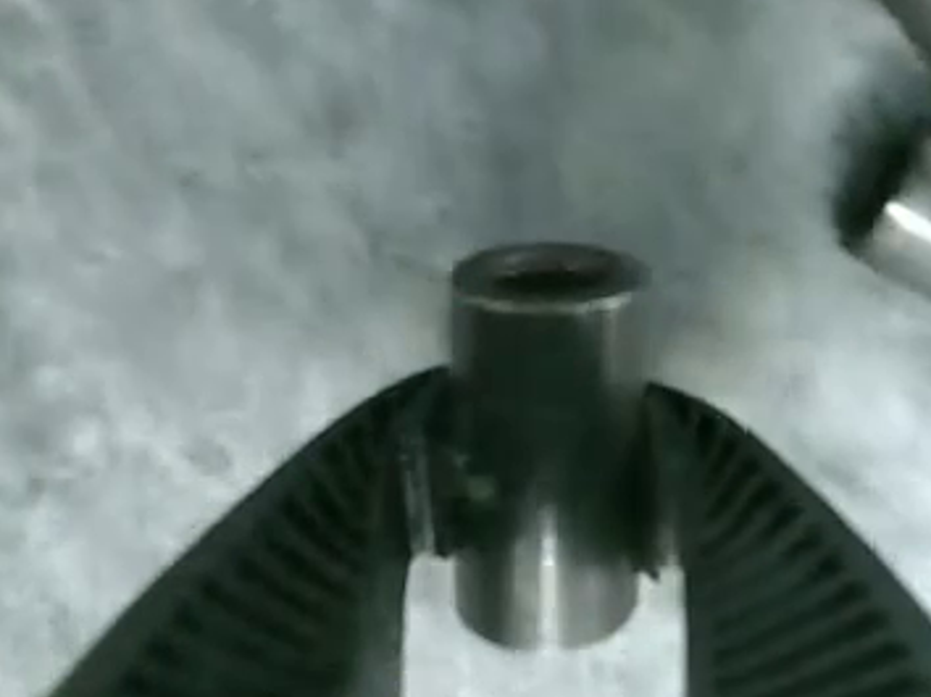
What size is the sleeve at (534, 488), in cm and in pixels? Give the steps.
True size ~ 3.8 cm
Edge pixels: (508, 244), (552, 647)
Size in the image = sqrt((552 - 508)**2 + (647 - 244)**2) = 405 px
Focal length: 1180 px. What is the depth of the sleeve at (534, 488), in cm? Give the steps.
Distance = focal length * true size / size in the image = 1180 * 3.8 / 405 = 11.1 cm
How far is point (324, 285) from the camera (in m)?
0.128
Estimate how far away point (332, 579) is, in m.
0.092
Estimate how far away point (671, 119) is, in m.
0.132
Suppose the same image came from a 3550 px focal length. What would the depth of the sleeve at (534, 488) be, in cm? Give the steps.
Distance = focal length * true size / size in the image = 3550 * 3.8 / 405 = 33.3 cm
